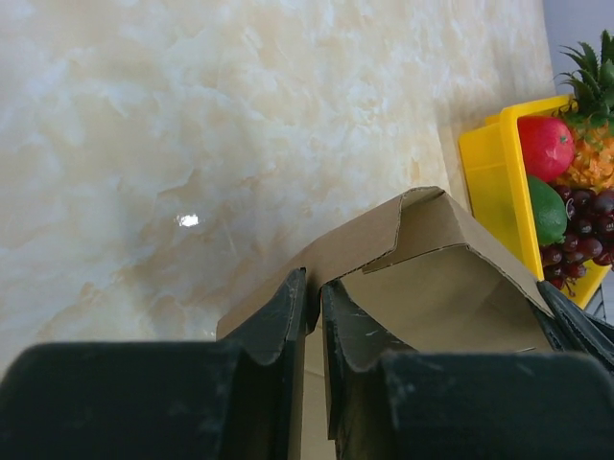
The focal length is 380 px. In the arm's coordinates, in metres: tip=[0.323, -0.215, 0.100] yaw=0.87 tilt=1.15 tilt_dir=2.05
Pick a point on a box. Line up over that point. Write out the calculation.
Box: at (432, 278)
Spot straight below the gripper: (219, 279)
Error right in the picture ≈ 0.086 m
Error up in the picture ≈ 0.001 m
Picture right, in the arm's axes = (cos(yaw), sin(yaw)) = (cos(0.87), sin(0.87)) = (0.645, 0.764)
Picture up, in the arm's axes = (-sin(yaw), cos(yaw)) = (-0.764, 0.645)
Move = error right × picture right + error up × picture up = 0.086 × (0.645, 0.764) + 0.001 × (-0.764, 0.645) = (0.055, 0.066) m
Target = tip + move = (0.323, -0.215) + (0.055, 0.066) = (0.378, -0.149) m
Length of the move = √(0.055² + 0.066²) = 0.086 m
Already lined up (within 0.02 m)? 0.086 ≥ 0.02, so no
